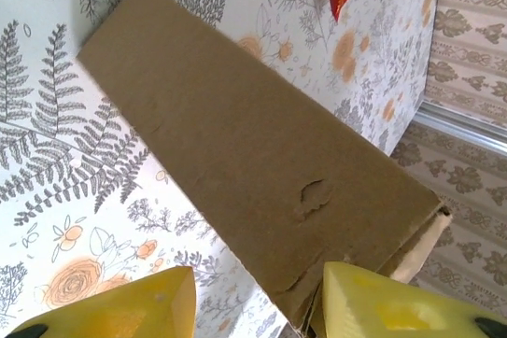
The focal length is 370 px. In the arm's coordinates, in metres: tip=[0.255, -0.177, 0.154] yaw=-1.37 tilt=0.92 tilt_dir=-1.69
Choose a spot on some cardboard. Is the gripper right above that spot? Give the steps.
Cardboard: pixel (295, 190)
Spot straight below the gripper: (10, 103)
Offset right in the image: about 0.028 m
Offset up in the image: about 0.004 m
Image right, in the arm's axes = (cos(yaw), sin(yaw)) = (cos(-1.37), sin(-1.37)) = (0.199, -0.980)
Image up, in the arm's axes = (-sin(yaw), cos(yaw)) = (0.980, 0.199)
Move = offset right * image right + offset up * image up = 0.028 * (0.199, -0.980) + 0.004 * (0.980, 0.199) = (0.009, -0.027) m
Target = tip + move = (0.255, -0.177) + (0.009, -0.027) = (0.264, -0.204) m
Length of the move = sqrt(0.009^2 + (-0.027)^2) = 0.028 m
Lined up (within 0.02 m)? 0.028 >= 0.02, so no
